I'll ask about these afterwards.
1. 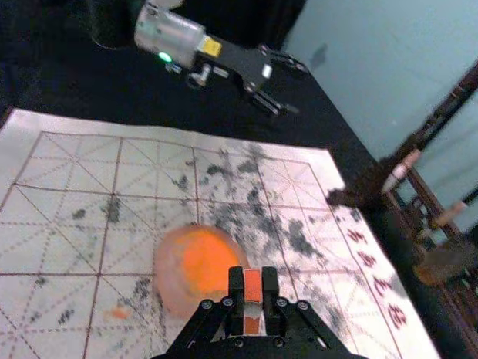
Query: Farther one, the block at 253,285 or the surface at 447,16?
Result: The surface at 447,16.
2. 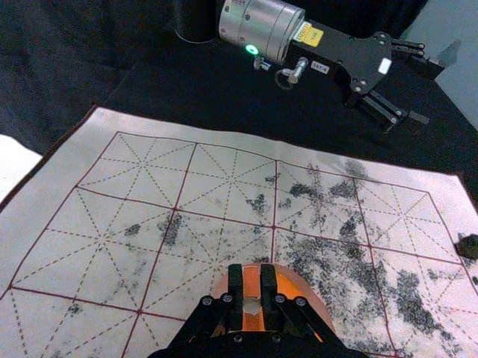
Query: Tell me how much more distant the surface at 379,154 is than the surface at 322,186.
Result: 6.2 cm.
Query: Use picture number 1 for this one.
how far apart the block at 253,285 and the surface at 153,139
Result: 32.6 cm.
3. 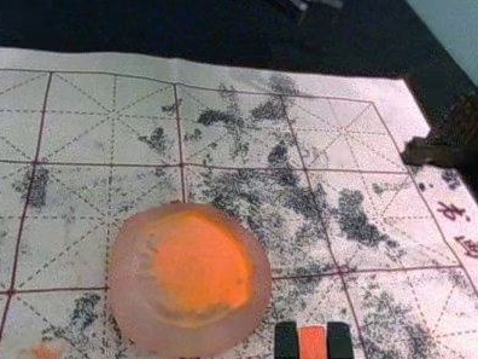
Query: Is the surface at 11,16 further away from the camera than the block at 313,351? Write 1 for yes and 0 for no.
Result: 1
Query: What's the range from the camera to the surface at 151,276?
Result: 28.1 cm.
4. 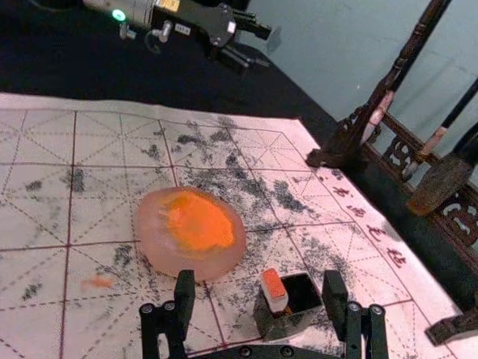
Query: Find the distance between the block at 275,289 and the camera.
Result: 18.5 cm.
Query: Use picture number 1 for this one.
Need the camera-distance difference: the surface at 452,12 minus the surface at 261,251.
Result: 11.1 cm.
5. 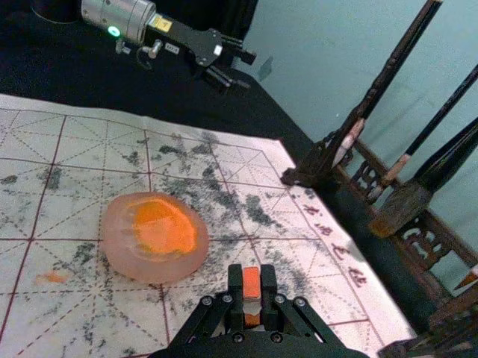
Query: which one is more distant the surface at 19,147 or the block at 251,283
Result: The surface at 19,147.
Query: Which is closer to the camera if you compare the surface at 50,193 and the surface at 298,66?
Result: The surface at 50,193.
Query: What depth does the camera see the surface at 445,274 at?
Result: 36.8 cm.
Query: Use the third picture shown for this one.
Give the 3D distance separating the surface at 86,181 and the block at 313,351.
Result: 22.8 cm.
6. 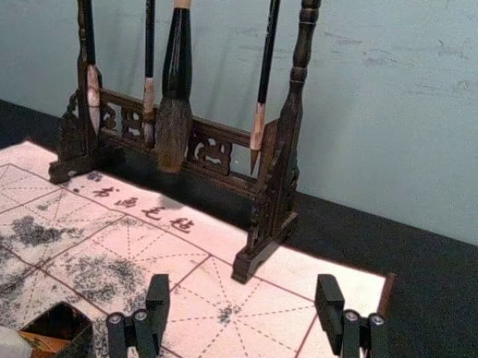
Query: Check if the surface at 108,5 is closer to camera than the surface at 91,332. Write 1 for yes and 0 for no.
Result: 0
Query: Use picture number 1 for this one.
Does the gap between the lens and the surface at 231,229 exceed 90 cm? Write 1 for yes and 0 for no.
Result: 0
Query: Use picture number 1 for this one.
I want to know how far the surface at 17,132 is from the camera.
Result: 37.3 cm.
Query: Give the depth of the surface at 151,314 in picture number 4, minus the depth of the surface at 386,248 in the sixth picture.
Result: -22.0 cm.
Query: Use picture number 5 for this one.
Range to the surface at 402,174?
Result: 43.5 cm.
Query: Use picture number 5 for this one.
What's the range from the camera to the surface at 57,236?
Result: 24.3 cm.
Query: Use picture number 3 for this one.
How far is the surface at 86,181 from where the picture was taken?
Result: 33.6 cm.
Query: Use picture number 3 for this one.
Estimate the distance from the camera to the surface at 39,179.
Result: 33.1 cm.
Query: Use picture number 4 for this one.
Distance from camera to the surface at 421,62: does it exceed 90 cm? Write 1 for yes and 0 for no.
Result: 0
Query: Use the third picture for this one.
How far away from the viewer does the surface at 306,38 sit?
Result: 53.7 cm.
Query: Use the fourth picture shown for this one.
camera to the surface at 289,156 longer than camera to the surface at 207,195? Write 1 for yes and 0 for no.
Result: 1
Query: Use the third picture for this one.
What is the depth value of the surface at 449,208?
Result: 38.1 cm.
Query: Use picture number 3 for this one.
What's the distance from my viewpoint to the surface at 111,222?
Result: 31.6 cm.
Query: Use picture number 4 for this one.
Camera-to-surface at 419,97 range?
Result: 47.6 cm.
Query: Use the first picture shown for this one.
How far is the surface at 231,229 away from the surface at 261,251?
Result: 4.3 cm.
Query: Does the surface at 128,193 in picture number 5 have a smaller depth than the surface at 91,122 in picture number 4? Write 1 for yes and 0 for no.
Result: 1
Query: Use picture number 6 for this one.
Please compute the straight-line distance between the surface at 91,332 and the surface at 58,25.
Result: 51.2 cm.
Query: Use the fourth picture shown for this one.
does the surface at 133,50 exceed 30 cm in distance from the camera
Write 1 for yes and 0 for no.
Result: 1
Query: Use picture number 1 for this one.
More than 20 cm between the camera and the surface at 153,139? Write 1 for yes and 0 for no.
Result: 1
